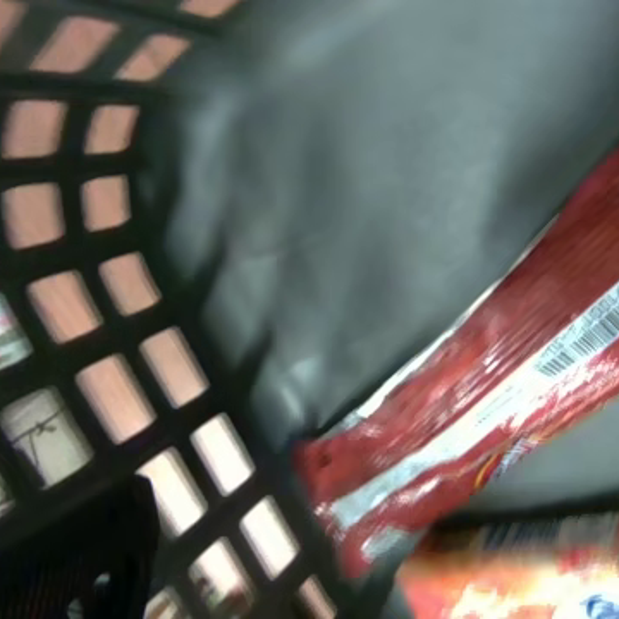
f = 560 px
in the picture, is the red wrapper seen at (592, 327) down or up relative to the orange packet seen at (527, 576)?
Up.
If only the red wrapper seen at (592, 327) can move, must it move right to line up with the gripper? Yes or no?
No.
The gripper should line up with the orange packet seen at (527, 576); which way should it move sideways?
Right.
